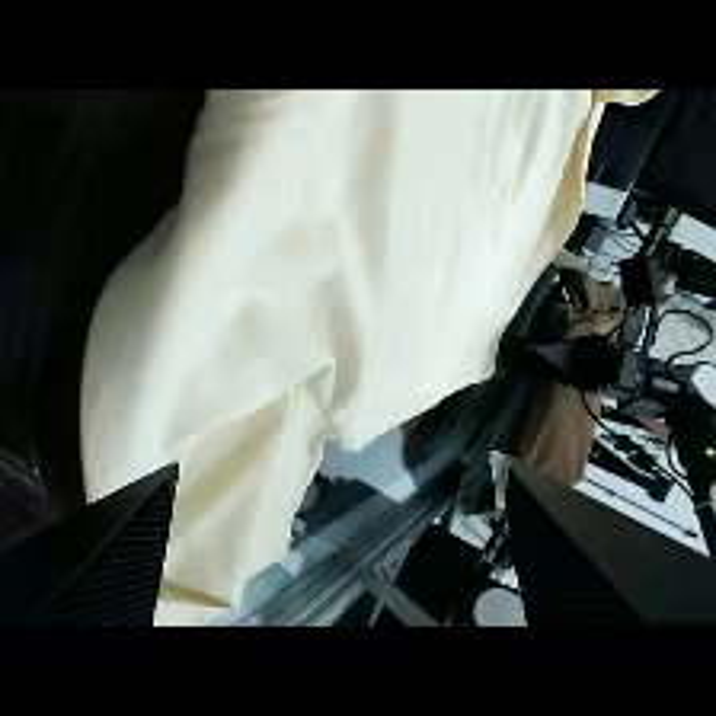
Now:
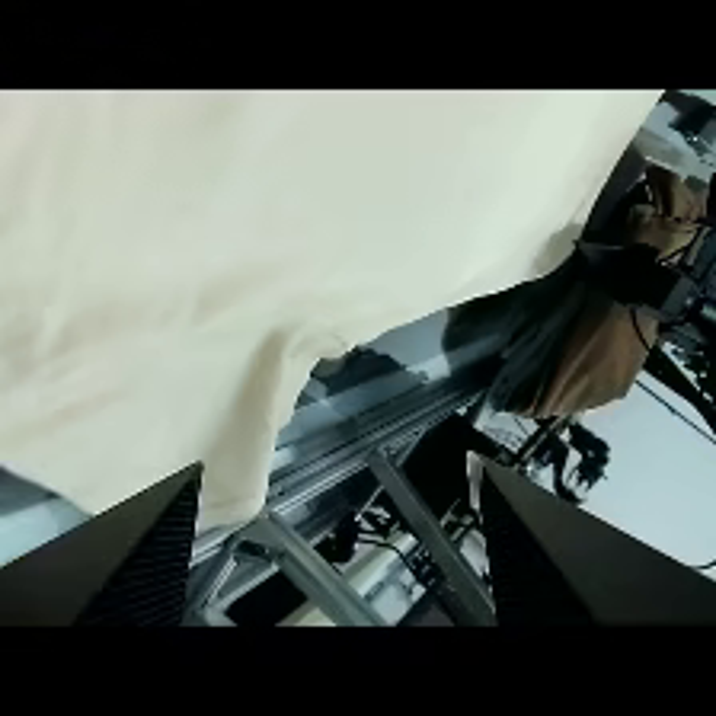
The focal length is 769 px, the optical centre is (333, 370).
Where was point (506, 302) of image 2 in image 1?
[456, 412]
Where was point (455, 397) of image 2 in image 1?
[429, 509]
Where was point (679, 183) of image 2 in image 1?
[590, 280]
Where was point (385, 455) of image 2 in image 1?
[381, 573]
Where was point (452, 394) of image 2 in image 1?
[425, 506]
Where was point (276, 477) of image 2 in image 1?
[289, 613]
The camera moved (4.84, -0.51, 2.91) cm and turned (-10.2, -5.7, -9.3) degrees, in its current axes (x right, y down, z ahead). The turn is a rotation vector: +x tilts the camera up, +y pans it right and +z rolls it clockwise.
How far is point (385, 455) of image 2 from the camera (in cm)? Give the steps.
Match in image 1: (381, 573)
Lens distortion: small
With the camera's turn undone = (381, 573) rotated by (10.2, 5.7, 9.3) degrees = (434, 444)
Disparity in x = 434 - 385 = 49 px
Pixels from centre = 434 - 333 = 101 px
Depth = (focal length · move right - pixels from centre · move ahead) / disparity = (769 · 4.84 - 101 · 2.91) / 49 = (3721.96 - 293.91) / 49 = 3428.05 / 49 = 70.0 cm
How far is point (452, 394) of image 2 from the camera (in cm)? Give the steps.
Match in image 1: (425, 506)
Lens distortion: small
With the camera's turn undone = (425, 506) rotated by (10.2, 5.7, 9.3) degrees = (489, 388)
Disparity in x = 489 - 452 = 37 px
Pixels from centre = 489 - 333 = 156 px
Depth = (focal length · move right - pixels from centre · move ahead) / disparity = (769 · 4.84 - 156 · 2.91) / 37 = (3721.96 - 453.96) / 37 = 3268 / 37 = 88.3 cm
